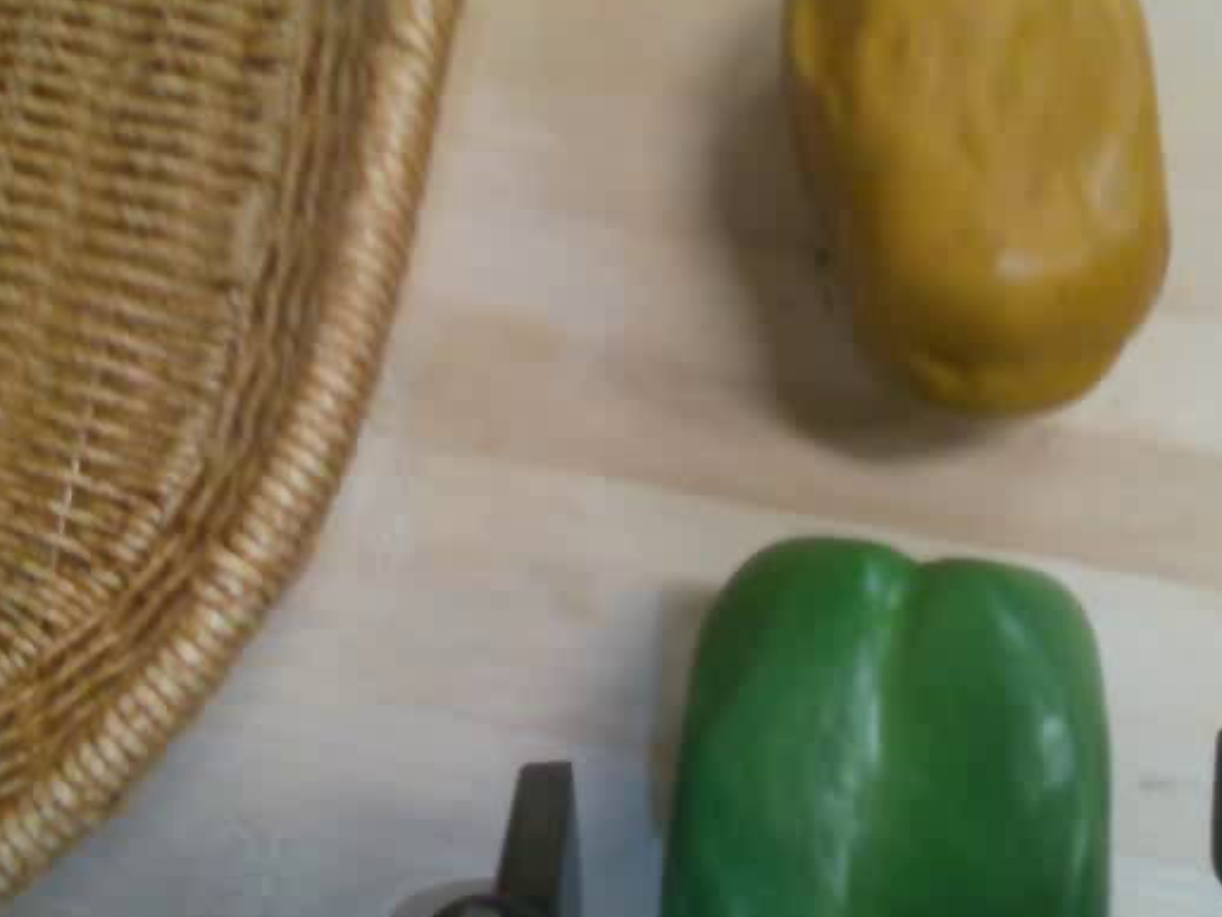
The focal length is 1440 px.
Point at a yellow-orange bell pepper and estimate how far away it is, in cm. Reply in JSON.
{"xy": [977, 184], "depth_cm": 21.5}
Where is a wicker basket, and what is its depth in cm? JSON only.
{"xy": [77, 410], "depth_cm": 26.2}
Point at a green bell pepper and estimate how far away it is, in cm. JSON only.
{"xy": [892, 780], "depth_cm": 19.9}
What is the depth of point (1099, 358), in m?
0.23
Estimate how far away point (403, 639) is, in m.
0.26
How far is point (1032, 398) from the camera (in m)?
0.23
